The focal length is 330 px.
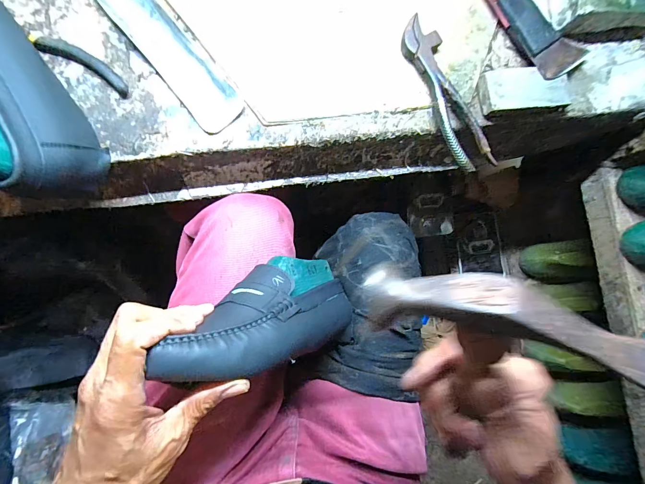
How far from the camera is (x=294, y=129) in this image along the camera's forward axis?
366mm

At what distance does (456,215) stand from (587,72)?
371 millimetres

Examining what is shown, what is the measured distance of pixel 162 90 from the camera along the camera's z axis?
350mm

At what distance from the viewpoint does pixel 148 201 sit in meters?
0.385

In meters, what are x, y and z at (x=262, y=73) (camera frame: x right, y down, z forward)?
(-0.066, -0.186, 0.364)

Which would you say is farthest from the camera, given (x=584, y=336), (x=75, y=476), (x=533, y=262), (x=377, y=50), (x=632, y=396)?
(x=533, y=262)

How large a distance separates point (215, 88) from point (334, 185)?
57.7 centimetres

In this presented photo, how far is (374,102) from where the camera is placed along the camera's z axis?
14.83 inches

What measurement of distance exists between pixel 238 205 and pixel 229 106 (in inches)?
4.23

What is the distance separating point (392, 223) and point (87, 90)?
38.4cm

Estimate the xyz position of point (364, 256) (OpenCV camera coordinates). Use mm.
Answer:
(56, 20, 443)

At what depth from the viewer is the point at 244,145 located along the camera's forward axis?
1.169 ft

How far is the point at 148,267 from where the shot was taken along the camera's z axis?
68.0 centimetres

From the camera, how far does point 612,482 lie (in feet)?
2.093

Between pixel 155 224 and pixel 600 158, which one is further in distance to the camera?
pixel 155 224

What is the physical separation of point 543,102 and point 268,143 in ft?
1.072

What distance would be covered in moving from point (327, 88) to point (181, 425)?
0.350 meters

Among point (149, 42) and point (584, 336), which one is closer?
point (584, 336)

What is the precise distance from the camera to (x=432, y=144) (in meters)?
0.418

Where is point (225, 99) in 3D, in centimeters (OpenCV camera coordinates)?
(-10.5, -15.3, 35.6)

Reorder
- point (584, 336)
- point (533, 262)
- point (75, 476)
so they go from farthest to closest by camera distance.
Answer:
point (533, 262) → point (75, 476) → point (584, 336)

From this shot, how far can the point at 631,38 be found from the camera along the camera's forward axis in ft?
1.417

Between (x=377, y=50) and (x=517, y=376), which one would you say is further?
(x=377, y=50)
